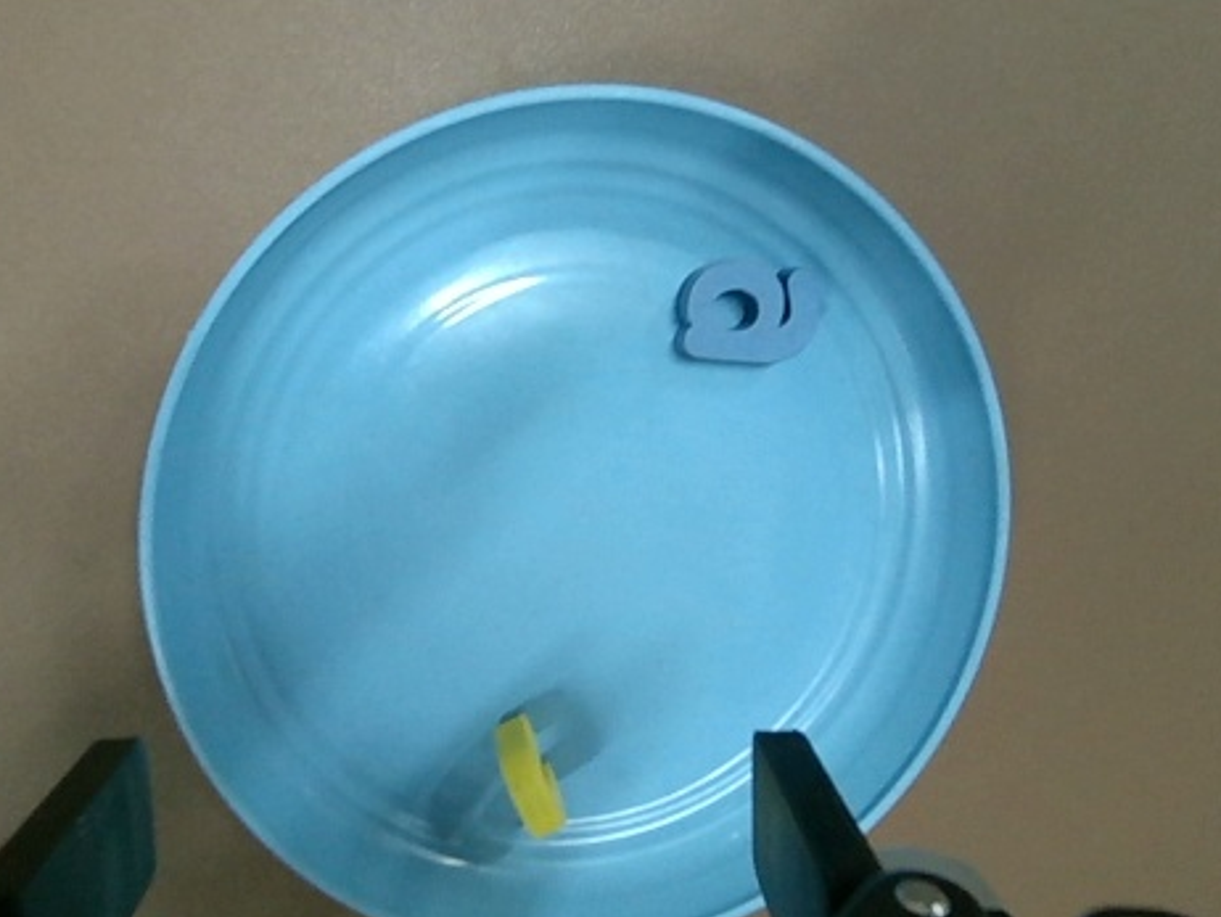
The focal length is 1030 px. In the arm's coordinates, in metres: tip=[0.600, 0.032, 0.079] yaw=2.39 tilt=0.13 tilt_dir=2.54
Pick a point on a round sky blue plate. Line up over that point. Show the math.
Round sky blue plate: pixel (318, 558)
Spot straight below the gripper: (427, 595)
Offset right in the picture: about -0.025 m
Offset up in the picture: about 0.011 m
Picture right, in the arm's axes = (cos(yaw), sin(yaw)) = (cos(2.39), sin(2.39)) = (-0.731, 0.683)
Picture up, in the arm's axes = (-sin(yaw), cos(yaw)) = (-0.683, -0.731)
Move = offset right * picture right + offset up * picture up = -0.025 * (-0.731, 0.683) + 0.011 * (-0.683, -0.731) = (0.011, -0.025) m
Target = tip + move = (0.600, 0.032) + (0.011, -0.025) = (0.611, 0.007) m
Length of the move = sqrt(0.011^2 + (-0.025)^2) = 0.027 m
Lined up already (within 0.02 m)? 0.027 >= 0.02, so no
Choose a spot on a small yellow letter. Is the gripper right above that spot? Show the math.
Small yellow letter: pixel (524, 770)
Spot straight below the gripper: (427, 595)
Offset right in the picture: about 0.020 m
Offset up in the picture: about -0.036 m
Picture right, in the arm's axes = (cos(yaw), sin(yaw)) = (cos(2.39), sin(2.39)) = (-0.731, 0.683)
Picture up, in the arm's axes = (-sin(yaw), cos(yaw)) = (-0.683, -0.731)
Move = offset right * picture right + offset up * picture up = 0.020 * (-0.731, 0.683) + (-0.036) * (-0.683, -0.731) = (0.010, 0.040) m
Target = tip + move = (0.600, 0.032) + (0.010, 0.040) = (0.610, 0.072) m
Length of the move = sqrt(0.010^2 + 0.040^2) = 0.041 m
Lined up (within 0.02 m)? 0.041 >= 0.02, so no
